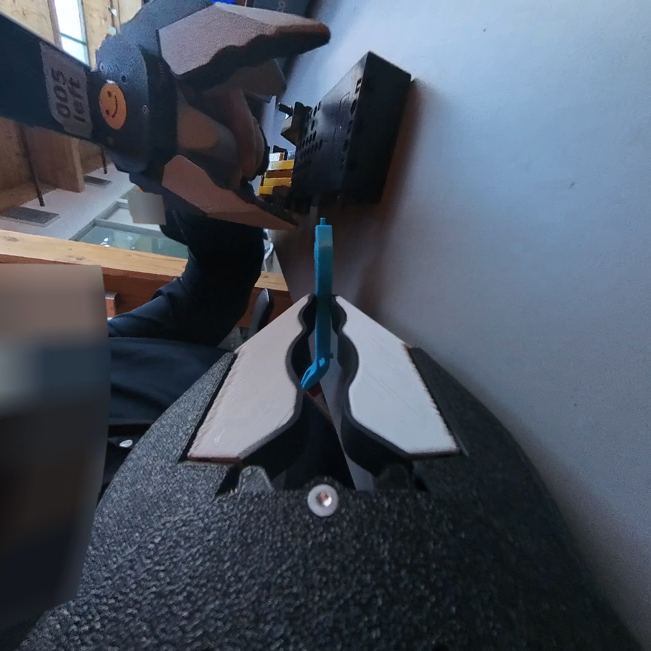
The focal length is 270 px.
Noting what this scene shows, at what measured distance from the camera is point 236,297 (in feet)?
1.42

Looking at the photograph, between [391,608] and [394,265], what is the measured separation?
0.380 ft

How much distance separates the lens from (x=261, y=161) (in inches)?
10.08

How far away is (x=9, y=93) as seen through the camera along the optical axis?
0.461 ft

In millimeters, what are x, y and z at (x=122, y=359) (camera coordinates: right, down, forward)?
(-258, 43, 348)

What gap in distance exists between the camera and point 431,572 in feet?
0.14

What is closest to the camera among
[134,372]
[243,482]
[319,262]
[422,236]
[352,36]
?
[243,482]

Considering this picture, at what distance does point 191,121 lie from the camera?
190mm

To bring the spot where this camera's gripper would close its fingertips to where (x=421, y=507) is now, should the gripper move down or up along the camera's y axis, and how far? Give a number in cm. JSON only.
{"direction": "down", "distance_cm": 4.8}

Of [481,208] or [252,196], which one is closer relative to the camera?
[481,208]

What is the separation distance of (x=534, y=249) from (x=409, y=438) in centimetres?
6.0

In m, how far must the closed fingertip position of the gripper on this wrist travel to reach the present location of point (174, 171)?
0.14

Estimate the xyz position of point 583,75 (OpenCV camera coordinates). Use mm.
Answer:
(63, -61, 67)

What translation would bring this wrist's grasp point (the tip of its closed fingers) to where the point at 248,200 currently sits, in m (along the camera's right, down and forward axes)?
(-0.047, -0.063, 0.015)

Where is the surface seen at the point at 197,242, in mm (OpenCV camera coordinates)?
(-162, -105, 347)

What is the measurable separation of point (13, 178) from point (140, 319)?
204.77 inches

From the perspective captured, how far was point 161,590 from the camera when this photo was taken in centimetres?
4.1

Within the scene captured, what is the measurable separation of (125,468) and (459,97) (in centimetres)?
15.6

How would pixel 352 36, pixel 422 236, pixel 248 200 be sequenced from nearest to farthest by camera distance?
pixel 422 236
pixel 248 200
pixel 352 36

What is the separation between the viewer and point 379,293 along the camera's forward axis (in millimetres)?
139

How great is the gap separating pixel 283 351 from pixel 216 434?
0.04m

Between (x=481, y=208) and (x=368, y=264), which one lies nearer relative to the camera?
(x=481, y=208)

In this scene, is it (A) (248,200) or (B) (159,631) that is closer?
(B) (159,631)

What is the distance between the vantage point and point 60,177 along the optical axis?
399.0 cm

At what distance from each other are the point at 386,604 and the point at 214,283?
1.372ft

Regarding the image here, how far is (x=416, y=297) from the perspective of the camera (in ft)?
0.37

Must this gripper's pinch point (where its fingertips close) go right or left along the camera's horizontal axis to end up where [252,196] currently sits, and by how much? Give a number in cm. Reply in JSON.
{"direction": "left", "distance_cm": 4.5}
